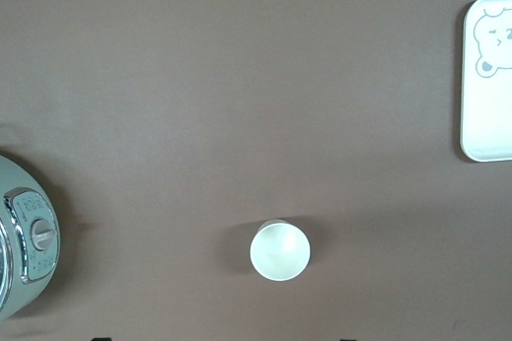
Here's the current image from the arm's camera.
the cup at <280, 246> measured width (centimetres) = 7.7
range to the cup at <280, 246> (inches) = 19.8
